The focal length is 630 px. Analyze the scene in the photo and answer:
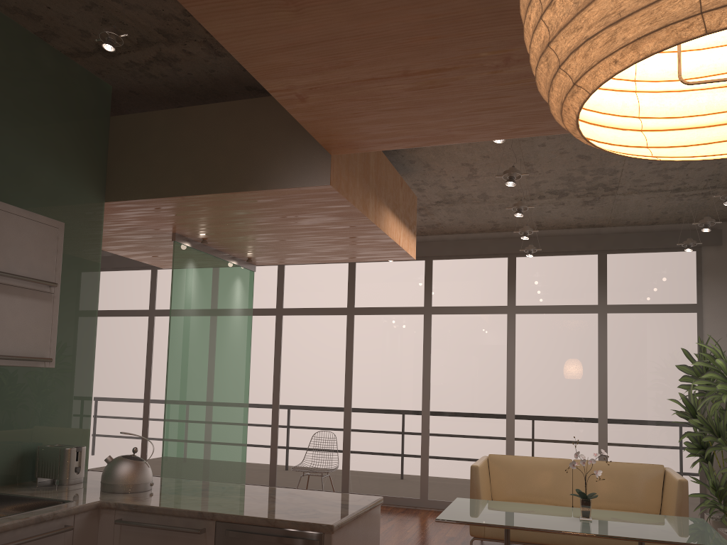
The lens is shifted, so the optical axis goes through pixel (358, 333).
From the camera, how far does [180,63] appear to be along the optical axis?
3.79m

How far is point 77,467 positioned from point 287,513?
1.38 m

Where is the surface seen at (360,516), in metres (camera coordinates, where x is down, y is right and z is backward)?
(0.87, 0.01, -2.97)

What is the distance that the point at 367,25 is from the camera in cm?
228

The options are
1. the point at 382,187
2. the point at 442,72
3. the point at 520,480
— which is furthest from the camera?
the point at 520,480

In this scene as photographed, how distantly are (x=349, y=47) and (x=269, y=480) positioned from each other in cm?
672

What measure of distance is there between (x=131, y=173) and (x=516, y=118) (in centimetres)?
243

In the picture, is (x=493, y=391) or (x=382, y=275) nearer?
(x=493, y=391)

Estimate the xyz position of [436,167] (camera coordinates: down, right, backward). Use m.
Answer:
(-1.44, 0.68, -5.46)

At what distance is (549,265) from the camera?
7428mm

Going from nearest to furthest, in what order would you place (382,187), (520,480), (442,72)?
1. (442,72)
2. (382,187)
3. (520,480)

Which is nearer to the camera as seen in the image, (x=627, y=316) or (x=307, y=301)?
(x=627, y=316)

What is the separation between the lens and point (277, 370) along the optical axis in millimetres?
8406

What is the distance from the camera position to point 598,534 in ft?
13.5

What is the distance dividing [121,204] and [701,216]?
5869mm

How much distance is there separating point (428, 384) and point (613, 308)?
91.3 inches

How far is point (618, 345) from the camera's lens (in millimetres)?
7114

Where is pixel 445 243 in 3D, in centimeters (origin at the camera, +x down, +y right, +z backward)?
(-112, 108, -780)

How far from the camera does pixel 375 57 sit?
2.49 metres

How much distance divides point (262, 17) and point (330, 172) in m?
1.36

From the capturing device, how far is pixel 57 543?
2770 mm

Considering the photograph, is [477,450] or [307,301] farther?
[307,301]

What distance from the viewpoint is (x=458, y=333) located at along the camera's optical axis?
7.69 meters
